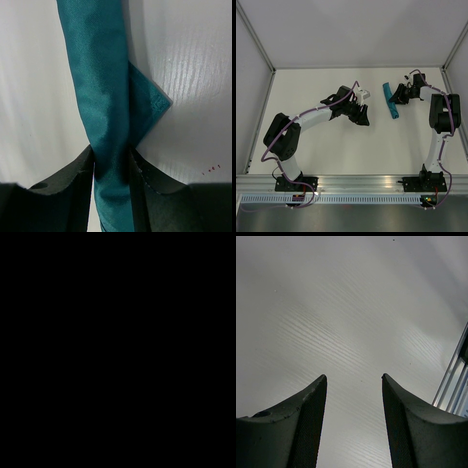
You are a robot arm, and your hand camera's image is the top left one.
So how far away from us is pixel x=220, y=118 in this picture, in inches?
Maybe 4.1 in.
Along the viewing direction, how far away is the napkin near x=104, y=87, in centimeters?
Its depth is about 12.0 cm.
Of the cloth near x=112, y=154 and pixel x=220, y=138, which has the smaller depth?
Pixel x=220, y=138, it seems.
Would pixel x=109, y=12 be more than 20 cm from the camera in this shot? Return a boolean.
false
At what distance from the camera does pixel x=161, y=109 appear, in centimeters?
12.4 cm or so.
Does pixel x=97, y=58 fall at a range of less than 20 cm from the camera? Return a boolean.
true
